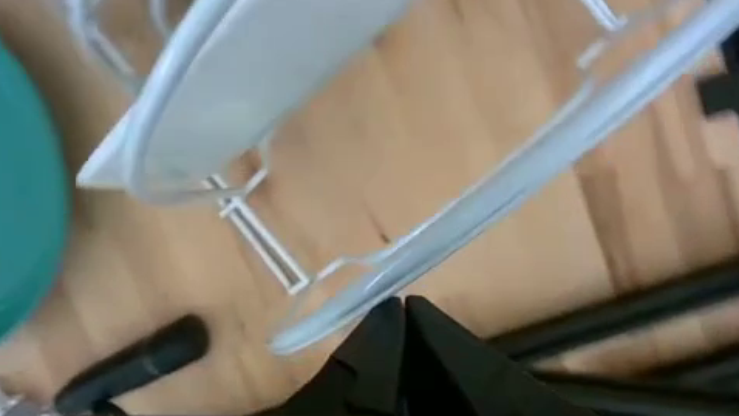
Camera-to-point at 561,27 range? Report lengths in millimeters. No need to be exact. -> 315 mm
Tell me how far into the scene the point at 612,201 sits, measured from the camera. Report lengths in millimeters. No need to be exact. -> 327 mm
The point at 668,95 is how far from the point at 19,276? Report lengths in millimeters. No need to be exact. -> 439 mm
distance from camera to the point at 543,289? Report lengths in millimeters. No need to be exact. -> 335 mm
